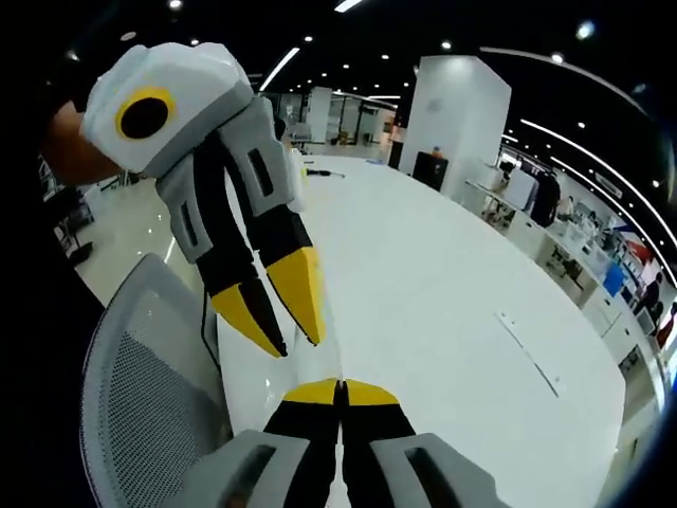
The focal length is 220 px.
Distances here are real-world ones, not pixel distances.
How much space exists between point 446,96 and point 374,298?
3011 mm

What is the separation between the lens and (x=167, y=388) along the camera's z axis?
18.6 cm

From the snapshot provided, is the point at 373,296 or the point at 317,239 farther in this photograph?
the point at 317,239

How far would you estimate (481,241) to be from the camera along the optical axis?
30.68 inches

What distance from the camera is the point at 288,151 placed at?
0.330 feet

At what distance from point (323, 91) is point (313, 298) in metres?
6.75

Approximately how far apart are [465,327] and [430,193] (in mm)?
1008

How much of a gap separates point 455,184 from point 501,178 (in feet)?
2.13

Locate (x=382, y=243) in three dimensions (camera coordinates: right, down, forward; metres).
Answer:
(0.119, -0.080, 0.613)

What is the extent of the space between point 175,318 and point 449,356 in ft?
1.51

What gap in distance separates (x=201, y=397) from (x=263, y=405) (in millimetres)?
91

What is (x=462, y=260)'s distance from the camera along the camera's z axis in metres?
0.62

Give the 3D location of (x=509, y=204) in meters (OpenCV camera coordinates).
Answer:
(1.853, -0.744, 1.858)

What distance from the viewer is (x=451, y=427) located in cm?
24.5

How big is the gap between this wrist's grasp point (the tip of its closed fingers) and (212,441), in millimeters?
239

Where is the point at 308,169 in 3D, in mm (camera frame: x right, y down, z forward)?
(-166, -550, 1106)

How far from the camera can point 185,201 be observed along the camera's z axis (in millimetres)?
101

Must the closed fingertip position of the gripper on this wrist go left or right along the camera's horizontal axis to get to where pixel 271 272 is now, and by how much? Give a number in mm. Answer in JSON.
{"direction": "left", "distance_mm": 45}

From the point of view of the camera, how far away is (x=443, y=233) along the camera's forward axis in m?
0.76

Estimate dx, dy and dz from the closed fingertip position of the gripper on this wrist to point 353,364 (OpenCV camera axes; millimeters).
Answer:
(10, 84, 194)

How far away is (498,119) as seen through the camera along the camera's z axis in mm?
1948

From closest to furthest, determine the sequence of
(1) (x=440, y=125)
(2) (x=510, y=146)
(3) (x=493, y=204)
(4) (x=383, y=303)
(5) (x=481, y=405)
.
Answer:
1. (5) (x=481, y=405)
2. (4) (x=383, y=303)
3. (1) (x=440, y=125)
4. (3) (x=493, y=204)
5. (2) (x=510, y=146)

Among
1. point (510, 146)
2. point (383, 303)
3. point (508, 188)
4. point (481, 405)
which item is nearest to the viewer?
point (481, 405)

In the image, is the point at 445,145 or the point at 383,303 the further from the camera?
the point at 445,145

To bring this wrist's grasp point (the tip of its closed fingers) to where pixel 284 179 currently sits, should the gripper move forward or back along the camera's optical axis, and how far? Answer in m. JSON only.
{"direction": "back", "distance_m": 0.028}

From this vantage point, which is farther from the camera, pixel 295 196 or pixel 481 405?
pixel 481 405

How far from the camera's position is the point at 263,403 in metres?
0.25
